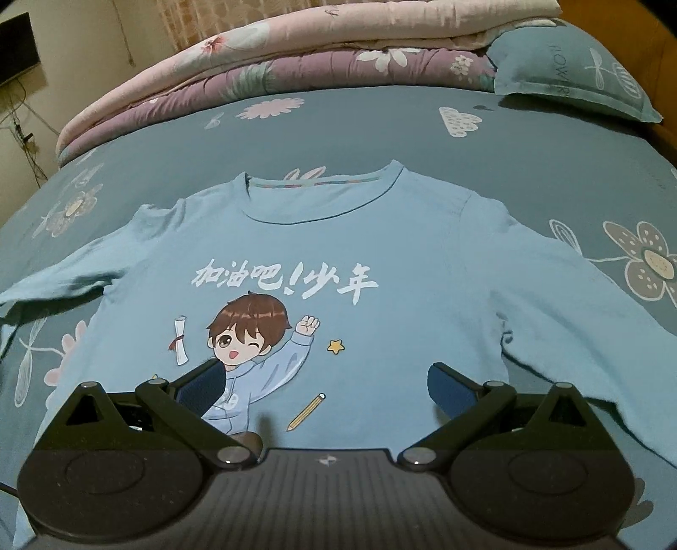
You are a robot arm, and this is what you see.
Q: Say whether the quilts at column 295, row 55 sits closer to the lens than the shirt at column 381, row 262 does.
A: no
Q: Checking: how far is the surface at column 138, row 158 from the shirt at column 381, row 262? Answer in centimeters. Just the number.
A: 63.6
Q: Find the distance between the quilts at column 295, row 55 and the surface at column 265, row 160. Answer in centimeters. Just the number.
A: 46.3
Q: In terms of distance to the camera, which is greater: the bed at column 423, row 126 or the surface at column 138, row 158?
A: surface at column 138, row 158
Q: The bed at column 423, row 126 is how far from the surface at column 348, row 481? Answer in centimeters. Just the number.
A: 49.0
Q: Estimate the camera's range to the surface at column 348, row 481. Answer in centimeters. Just the number.
A: 5.0
Q: Which is further into the scene, the surface at column 101, row 335 or the surface at column 84, row 394?
A: surface at column 101, row 335
Q: From the surface at column 389, row 34, how far is the surface at column 101, row 335? Answer in centimeters. Just the number.
A: 79.6
